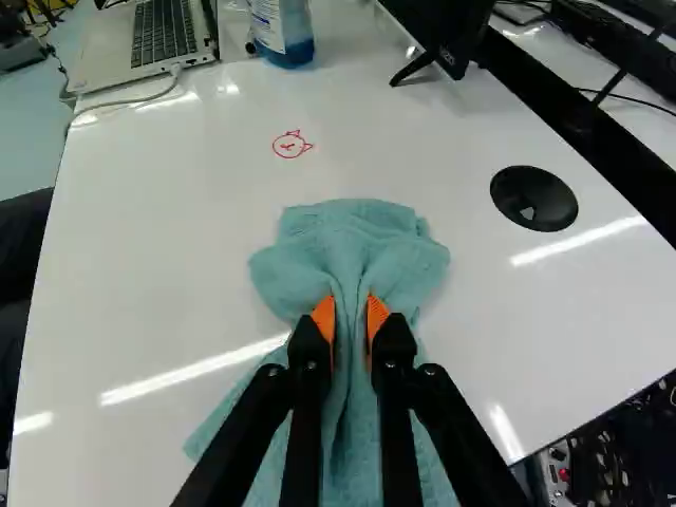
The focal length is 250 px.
Let me know whether the small red drawing located at (290,146) is farther from the camera than 0.2 m. Reply YES or NO.
Answer:
YES
Quick sanity check: the black round grommet located at (534,198) more than 0.7 m out from the camera? Reply YES or NO.
Answer:
NO
Looking at this photo, what's the depth of the monitor located at (455,37)? Tell me briefly.
Answer:
Roughly 0.274 m from the viewpoint.
If I'm looking through this camera, how far away is the towel located at (349,247)? Answer in a sentence.
Answer:
It's 0.216 m away.
Tell me the distance from the viewpoint to the spot at pixel (172,187). Answer in a sentence.
Answer:
I'd estimate 0.279 m.
Checking: how far is the spot at pixel (615,27) from my camera right now? Tell me briefly.
Answer:
Somewhere near 0.372 m.
